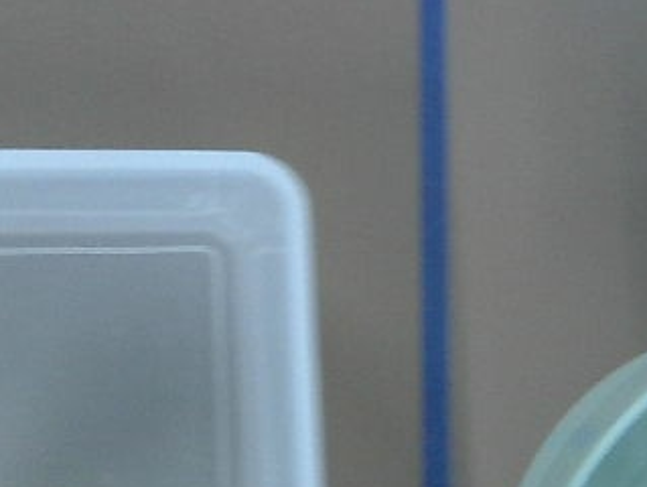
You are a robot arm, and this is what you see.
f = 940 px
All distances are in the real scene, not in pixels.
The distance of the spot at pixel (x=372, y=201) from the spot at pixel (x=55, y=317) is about 110mm.
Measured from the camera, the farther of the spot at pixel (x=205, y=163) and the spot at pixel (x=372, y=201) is the spot at pixel (x=372, y=201).
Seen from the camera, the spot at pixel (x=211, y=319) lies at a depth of 323mm.
